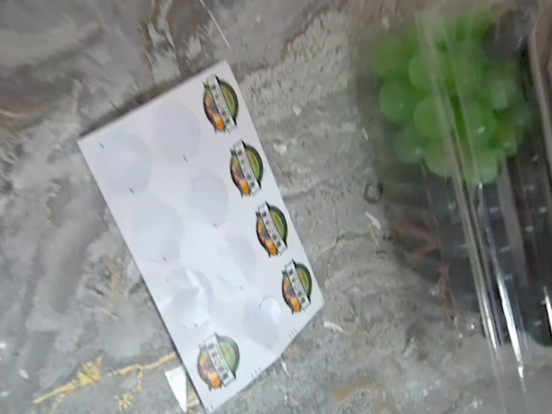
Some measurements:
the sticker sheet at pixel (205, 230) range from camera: 22.7cm
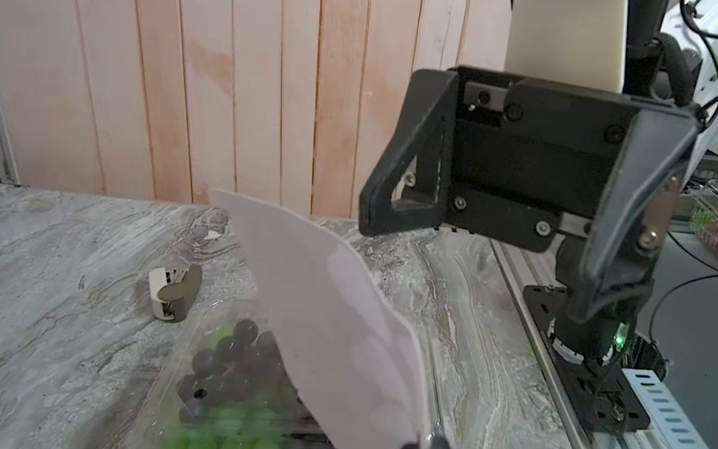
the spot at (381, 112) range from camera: 68.3cm
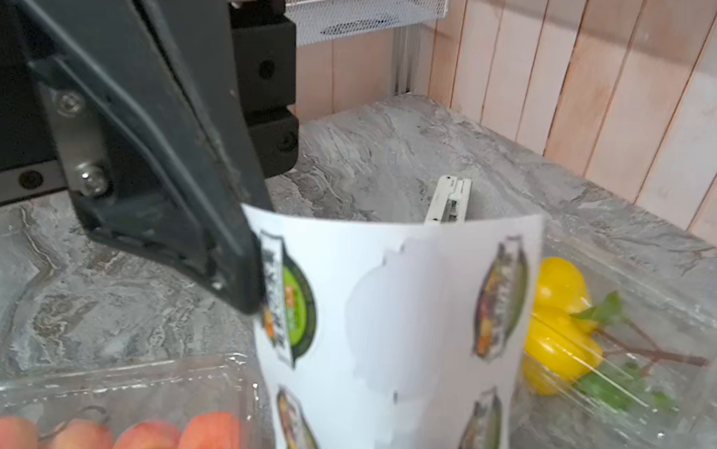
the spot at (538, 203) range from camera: 57.1cm
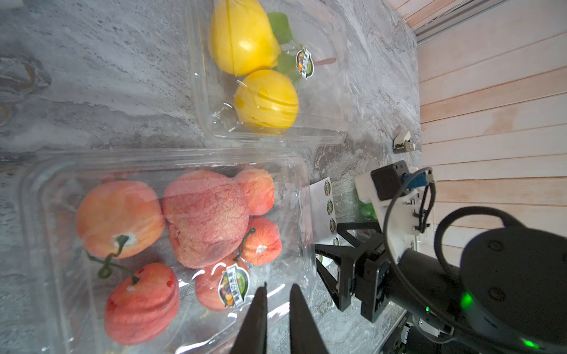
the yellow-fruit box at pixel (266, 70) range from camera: 18.0cm
